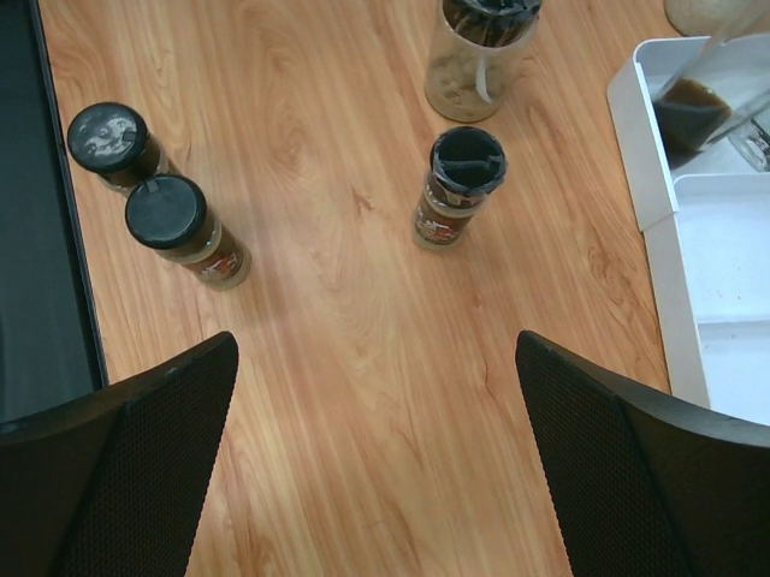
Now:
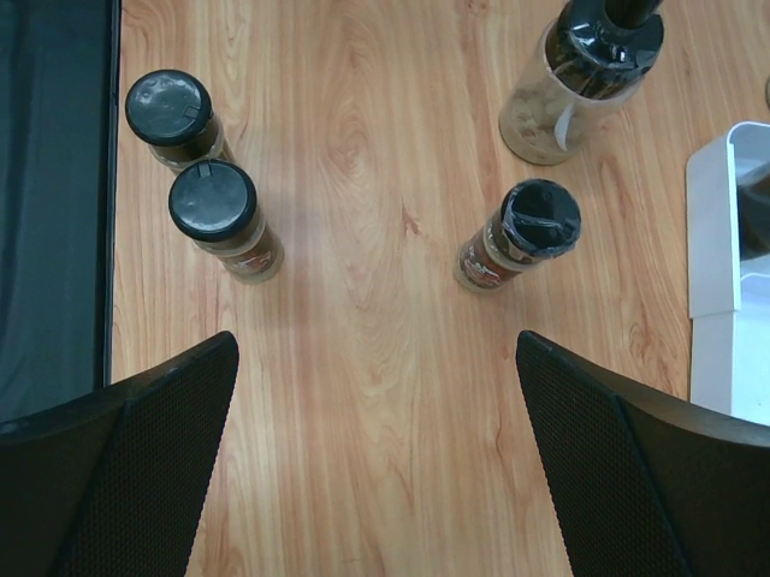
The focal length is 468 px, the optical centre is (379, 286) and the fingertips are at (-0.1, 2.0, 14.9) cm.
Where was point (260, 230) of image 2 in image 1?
[218, 232]
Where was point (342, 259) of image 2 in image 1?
[305, 248]
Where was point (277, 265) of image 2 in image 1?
[246, 267]
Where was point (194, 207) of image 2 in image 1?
[150, 220]
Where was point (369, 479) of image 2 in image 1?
[375, 445]
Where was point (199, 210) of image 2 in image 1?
[155, 223]
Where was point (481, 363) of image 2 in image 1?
[456, 315]
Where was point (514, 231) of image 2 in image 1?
[446, 178]
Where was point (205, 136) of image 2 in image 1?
[147, 156]
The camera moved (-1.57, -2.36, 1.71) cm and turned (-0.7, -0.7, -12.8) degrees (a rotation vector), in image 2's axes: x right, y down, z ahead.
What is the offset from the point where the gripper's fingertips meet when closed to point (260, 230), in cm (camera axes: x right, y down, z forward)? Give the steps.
In image 1: (218, 232)
Lens distortion: small
With the camera's turn undone = (218, 232) rotated by (0.7, 0.7, 12.8) degrees = (241, 193)
Shift in y = 193 − 230 = -37 px
Pixels from centre = 193 − 286 = -93 px
Depth = (focal length × move down − pixels from centre × move ahead) ÷ shift = (468 × (-2.36) − (-93) × 1.71) ÷ (-37) = (-1104.48 − (-159.03)) ÷ (-37) = -945.45 ÷ (-37) = 25.6 cm
Right of the camera = (x − centre x) × depth ÷ focal length = (260 − 379) × 25.6 ÷ 468 = -6.5 cm
Down from the camera = (y − centre y) × depth ÷ focal length = (230 − 286) × 25.6 ÷ 468 = -3.1 cm
From the fingertips = (right, down, depth) − fingertips = (-6.5, -3.1, 25.6) − (-0.1, 2.0, 14.9) = (-6.4, -5.1, 10.7) cm
Between the fingers? no
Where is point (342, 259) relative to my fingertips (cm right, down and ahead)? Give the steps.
In image 1: (305, 248)
Lens distortion: small
With the camera's turn undone = (305, 248) rotated by (0.7, 0.7, 12.8) degrees = (322, 228)
Shift in y = 228 − 259 = -31 px
Pixels from centre = 228 − 286 = -58 px
Depth = (focal length × move down − pixels from centre × move ahead) ÷ shift = (468 × (-2.36) − (-58) × 1.71) ÷ (-31) = (-1104.48 − (-99.18)) ÷ (-31) = -1005.3 ÷ (-31) = 32.4 cm
Right of the camera = (x − centre x) × depth ÷ focal length = (342 − 379) × 32.4 ÷ 468 = -2.6 cm
Down from the camera = (y − centre y) × depth ÷ focal length = (259 − 286) × 32.4 ÷ 468 = -1.9 cm
From the fingertips = (right, down, depth) − fingertips = (-2.6, -1.9, 32.4) − (-0.1, 2.0, 14.9) = (-2.5, -3.9, 17.5) cm
Between the fingers? no
